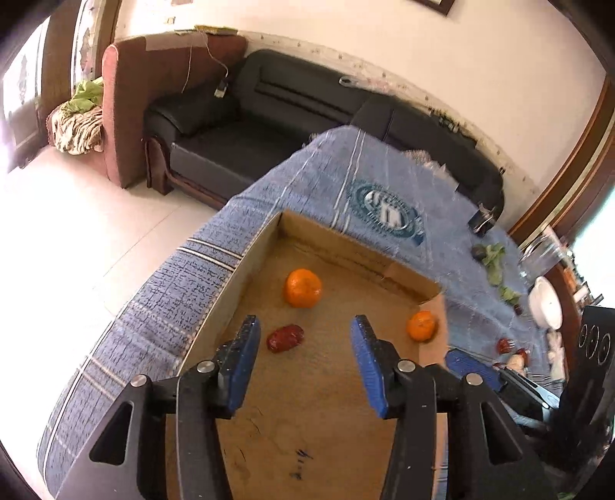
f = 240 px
From the viewpoint of this shot, is the shallow cardboard box at (308,385) under 90 mm away? Answer: No
dist the spot at pixel (461,338) to the blue striped cloth at (162,319)? Answer: Roughly 344 mm in a straight line.
Of the blue striped cloth at (162,319) and the spot at pixel (437,388), which is a longer way from the camera? Answer: I'd go with the blue striped cloth at (162,319).
In the actual world, the shallow cardboard box at (308,385) is how far from the red date at (285,337)? Answer: About 43 mm, straight-line.
depth of the red date at (285,337) Answer: About 169 mm from the camera.
Now find how far the spot at pixel (435,266) is from the spot at pixel (509,280). Answer: It's about 308 mm.
Looking at this photo, what's the depth of the spot at pixel (509,280)? Answer: About 415 mm from the camera.
How far is the spot at pixel (174,164) located from the spot at pixel (174,81)? Answer: It comes to 509 mm.
